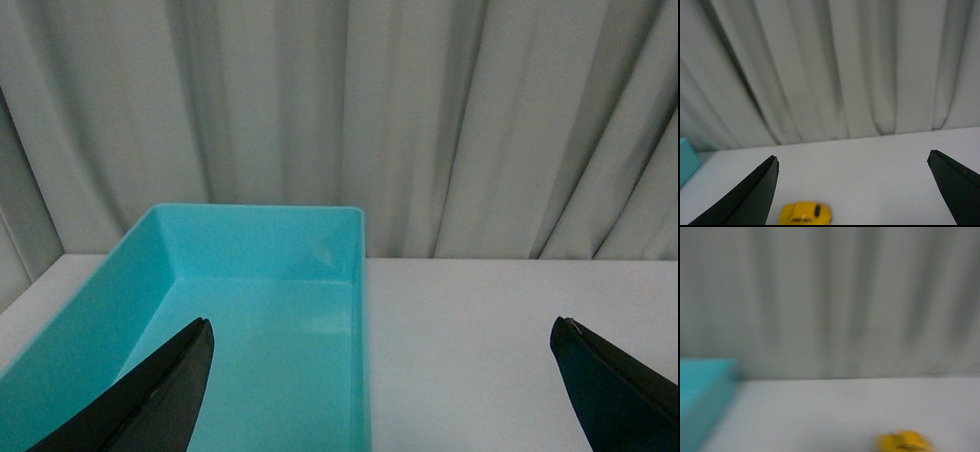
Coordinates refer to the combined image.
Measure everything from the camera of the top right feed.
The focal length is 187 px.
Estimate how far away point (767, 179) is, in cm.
8.6
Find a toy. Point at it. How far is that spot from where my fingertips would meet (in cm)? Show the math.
Where the fingertips would meet: pixel (844, 156), depth: about 10.0 cm
Toy: pixel (805, 214), depth: about 34.4 cm
Forward = object depth - fingertip depth = 34.4 - 10.0 = 24.4 cm
Right of the fingertips: about -5.3 cm
Down from the fingertips: about 16.2 cm
Distance = sqrt(forward^2 + right^2 + down^2) = sqrt(24.4^2 + (-5.3)^2 + 16.2^2) = 29.8 cm
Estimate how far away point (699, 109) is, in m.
0.529
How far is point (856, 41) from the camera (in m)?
0.360
